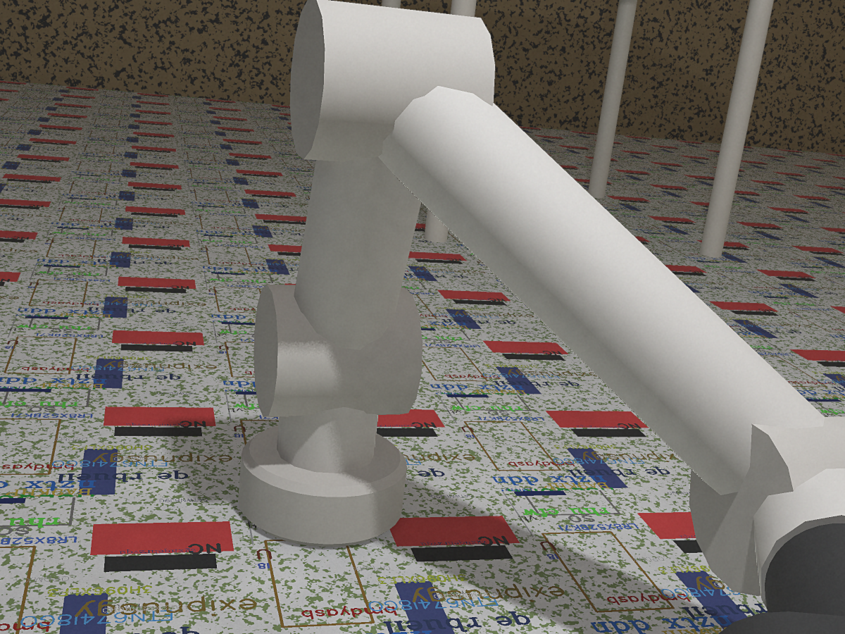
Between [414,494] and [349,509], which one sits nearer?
[349,509]

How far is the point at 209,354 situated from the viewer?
78.5cm

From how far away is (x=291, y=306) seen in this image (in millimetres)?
512

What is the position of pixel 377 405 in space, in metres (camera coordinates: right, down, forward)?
(-0.023, 0.046, 0.532)

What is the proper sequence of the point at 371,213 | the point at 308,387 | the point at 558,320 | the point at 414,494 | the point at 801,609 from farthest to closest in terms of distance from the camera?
the point at 414,494 > the point at 308,387 > the point at 371,213 > the point at 558,320 > the point at 801,609

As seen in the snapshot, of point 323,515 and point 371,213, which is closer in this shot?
point 371,213

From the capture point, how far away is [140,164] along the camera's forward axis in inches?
59.54

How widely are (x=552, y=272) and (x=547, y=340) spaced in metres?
0.51

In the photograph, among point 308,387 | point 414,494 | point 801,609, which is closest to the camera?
point 801,609

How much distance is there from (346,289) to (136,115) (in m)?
1.65

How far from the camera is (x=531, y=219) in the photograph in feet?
1.37

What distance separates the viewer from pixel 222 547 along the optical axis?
0.52m

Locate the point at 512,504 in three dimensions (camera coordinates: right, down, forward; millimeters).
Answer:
(53, 111, 603)

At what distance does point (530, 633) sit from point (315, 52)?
281mm

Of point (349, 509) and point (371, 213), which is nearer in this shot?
point (371, 213)

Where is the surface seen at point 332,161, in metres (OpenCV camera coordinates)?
(-0.041, -0.070, 0.461)

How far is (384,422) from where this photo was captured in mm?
699

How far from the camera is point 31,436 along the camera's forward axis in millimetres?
617

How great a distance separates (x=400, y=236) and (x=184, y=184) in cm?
98.4

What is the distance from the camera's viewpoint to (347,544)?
53.4cm

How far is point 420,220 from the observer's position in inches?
53.33

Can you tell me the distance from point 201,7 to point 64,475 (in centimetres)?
197.9

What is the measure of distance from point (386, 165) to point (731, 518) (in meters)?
0.21
